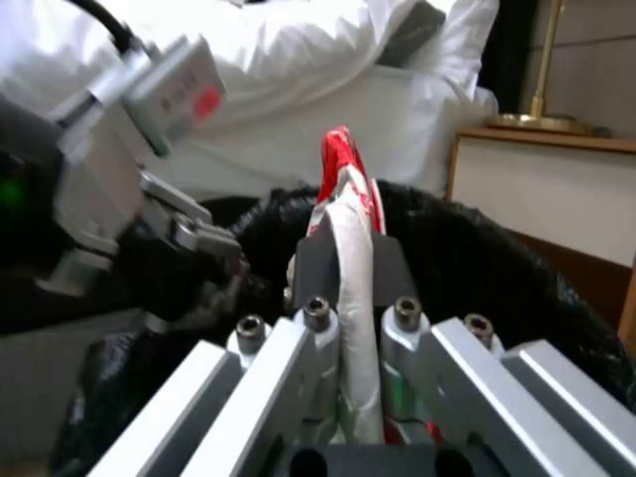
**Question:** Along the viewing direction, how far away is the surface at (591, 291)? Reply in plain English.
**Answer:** 0.609 m, roughly.

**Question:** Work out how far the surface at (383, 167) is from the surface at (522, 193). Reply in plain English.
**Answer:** Close to 0.294 m.

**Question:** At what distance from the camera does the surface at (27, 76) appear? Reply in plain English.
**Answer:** Somewhere near 0.352 m.

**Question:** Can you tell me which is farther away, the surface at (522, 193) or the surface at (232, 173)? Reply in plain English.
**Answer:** The surface at (522, 193).

